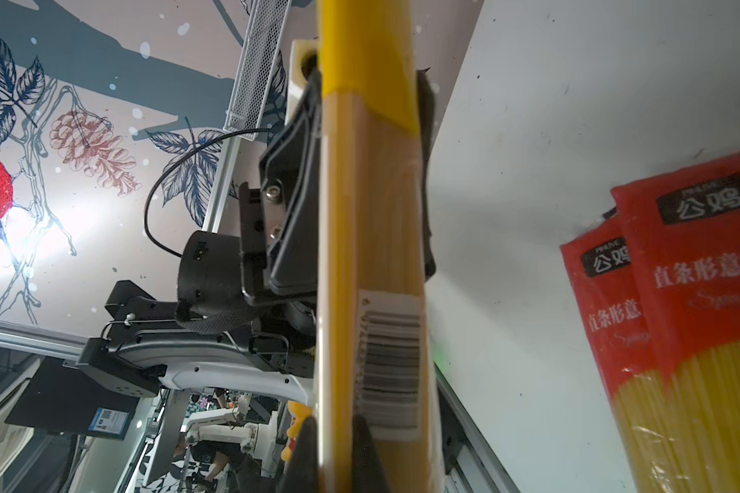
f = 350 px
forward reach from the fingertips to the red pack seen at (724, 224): 107 millimetres
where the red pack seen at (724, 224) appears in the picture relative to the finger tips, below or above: above
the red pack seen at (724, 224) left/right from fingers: 214 millimetres to the right
